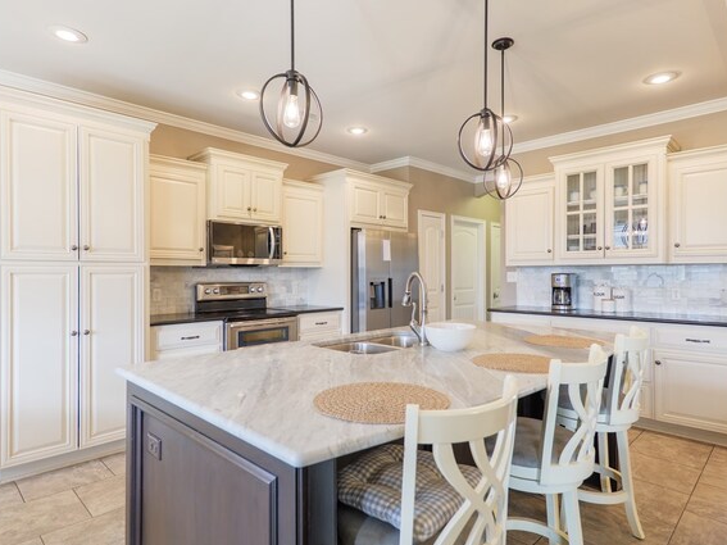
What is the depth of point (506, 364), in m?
1.811
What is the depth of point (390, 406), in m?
1.264
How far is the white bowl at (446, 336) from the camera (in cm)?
208.0
